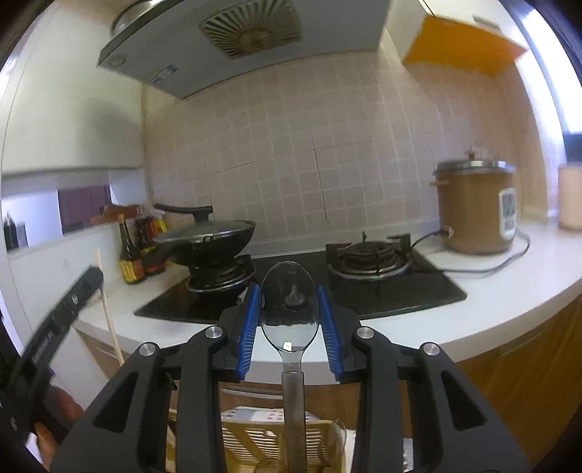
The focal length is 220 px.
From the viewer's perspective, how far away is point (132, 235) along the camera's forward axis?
2.396ft

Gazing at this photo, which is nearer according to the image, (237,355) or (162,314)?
(237,355)

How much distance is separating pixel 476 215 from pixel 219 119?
0.944 m

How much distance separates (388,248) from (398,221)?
312mm

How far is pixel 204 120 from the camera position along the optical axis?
81.0cm

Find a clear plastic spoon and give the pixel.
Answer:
(290, 309)

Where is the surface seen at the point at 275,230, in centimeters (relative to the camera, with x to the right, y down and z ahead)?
(-5.4, -2.2, 85.1)

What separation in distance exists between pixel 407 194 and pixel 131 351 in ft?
3.141

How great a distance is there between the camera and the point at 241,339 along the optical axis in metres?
0.077

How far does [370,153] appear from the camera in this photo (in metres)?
0.727

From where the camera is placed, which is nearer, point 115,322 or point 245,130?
point 115,322

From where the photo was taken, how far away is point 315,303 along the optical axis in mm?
116

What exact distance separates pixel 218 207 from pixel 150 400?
2.899ft

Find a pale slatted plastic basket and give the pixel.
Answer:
(269, 444)

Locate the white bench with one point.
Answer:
(509, 291)

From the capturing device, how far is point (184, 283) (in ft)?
2.041

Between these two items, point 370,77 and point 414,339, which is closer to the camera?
point 414,339

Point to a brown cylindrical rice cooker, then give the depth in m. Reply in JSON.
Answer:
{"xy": [473, 211], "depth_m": 0.410}

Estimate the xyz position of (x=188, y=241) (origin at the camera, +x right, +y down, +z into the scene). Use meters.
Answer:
(-0.223, 0.011, 0.457)

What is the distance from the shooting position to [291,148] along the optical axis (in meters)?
0.776

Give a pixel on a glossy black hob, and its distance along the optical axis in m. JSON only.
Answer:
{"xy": [364, 291], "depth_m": 0.410}

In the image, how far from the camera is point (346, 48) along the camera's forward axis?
0.617m
